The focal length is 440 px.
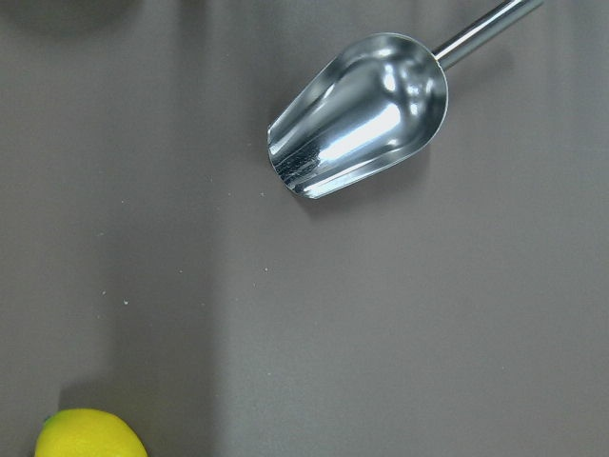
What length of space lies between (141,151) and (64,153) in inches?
2.45

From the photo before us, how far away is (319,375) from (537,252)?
21.5 centimetres

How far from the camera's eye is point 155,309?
1.192 feet

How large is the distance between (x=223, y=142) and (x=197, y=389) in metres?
0.207

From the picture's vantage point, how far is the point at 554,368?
38.0cm

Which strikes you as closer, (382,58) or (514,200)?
(382,58)

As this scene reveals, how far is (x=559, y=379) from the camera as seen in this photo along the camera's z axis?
0.380 metres

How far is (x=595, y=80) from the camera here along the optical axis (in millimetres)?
383

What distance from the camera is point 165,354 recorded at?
1.193ft

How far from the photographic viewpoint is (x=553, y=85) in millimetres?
381

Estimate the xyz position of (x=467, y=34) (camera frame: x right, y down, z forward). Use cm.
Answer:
(12.2, -14.5, 33.2)

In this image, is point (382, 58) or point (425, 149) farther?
point (425, 149)

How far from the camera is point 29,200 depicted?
35.9 centimetres

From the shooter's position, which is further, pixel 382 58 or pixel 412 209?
pixel 412 209

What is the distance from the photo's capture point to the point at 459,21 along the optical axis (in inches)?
14.88

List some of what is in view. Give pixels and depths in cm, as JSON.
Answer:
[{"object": "scoop", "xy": [362, 114], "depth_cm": 34.9}]

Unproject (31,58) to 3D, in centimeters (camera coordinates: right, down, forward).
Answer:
(-22.5, -13.8, 36.0)

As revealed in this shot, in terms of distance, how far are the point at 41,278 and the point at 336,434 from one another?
0.276 metres
